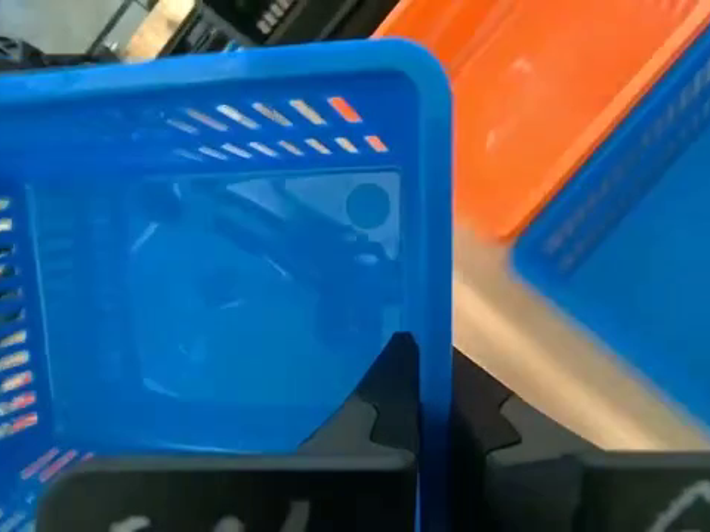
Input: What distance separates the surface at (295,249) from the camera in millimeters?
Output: 148 mm
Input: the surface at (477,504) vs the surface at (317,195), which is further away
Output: the surface at (317,195)
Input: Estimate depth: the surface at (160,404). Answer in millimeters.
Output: 165 mm
